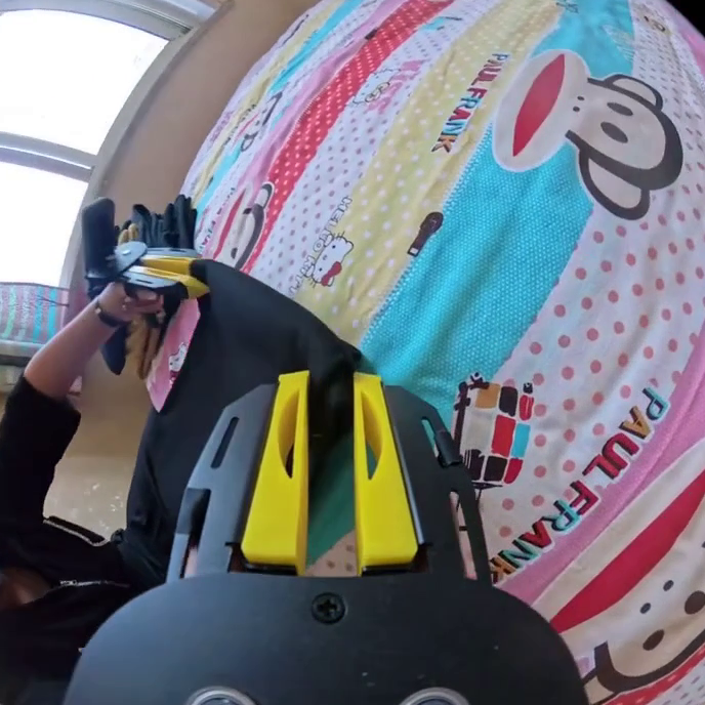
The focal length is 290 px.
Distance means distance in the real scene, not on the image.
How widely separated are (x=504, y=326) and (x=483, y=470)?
0.099 meters

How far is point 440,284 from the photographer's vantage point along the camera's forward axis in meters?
0.211

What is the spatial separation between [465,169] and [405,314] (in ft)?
0.450

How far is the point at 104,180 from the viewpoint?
78.6 centimetres

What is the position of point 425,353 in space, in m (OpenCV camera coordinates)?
(0.055, 0.000, 0.211)

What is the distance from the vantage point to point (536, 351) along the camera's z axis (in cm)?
17.0

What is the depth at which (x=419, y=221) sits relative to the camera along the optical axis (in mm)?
229

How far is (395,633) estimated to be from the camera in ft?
0.115

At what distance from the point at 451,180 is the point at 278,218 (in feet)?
0.759

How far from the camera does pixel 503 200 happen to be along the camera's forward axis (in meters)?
0.189

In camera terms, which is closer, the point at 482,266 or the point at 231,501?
the point at 231,501

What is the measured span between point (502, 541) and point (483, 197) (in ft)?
0.828

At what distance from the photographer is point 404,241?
23.6 centimetres

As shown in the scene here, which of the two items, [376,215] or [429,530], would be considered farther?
[376,215]

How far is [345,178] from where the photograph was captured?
0.962ft

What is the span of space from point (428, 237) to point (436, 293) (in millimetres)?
50

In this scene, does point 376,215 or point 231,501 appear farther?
point 376,215

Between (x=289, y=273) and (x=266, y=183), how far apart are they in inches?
7.85

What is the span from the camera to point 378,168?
10.52 inches

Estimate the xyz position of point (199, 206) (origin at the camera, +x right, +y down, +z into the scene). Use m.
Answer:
(-0.358, -0.362, 0.586)

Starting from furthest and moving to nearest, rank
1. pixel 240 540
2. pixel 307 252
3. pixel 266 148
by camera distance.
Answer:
pixel 266 148 > pixel 307 252 > pixel 240 540

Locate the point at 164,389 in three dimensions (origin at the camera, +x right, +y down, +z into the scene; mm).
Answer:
(-377, 68, 495)

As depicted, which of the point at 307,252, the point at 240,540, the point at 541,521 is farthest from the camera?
the point at 307,252
